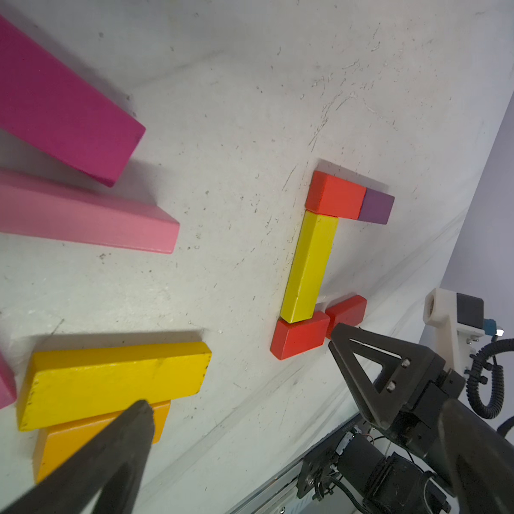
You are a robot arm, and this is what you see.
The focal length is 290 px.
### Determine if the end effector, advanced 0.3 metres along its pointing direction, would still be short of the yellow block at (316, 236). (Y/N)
N

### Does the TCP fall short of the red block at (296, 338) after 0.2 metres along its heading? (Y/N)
N

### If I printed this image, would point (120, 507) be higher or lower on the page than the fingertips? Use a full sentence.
In the image, point (120, 507) appears lower than the fingertips.

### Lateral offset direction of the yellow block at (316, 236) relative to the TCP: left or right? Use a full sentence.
With respect to the fingers, the yellow block at (316, 236) is located on the right.

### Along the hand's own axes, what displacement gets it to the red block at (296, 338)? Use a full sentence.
The gripper should go 0.003 metres to the left, 0.091 metres down and 0.136 metres forward.

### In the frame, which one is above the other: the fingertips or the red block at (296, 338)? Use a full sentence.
In the frame, the red block at (296, 338) is above the fingertips.

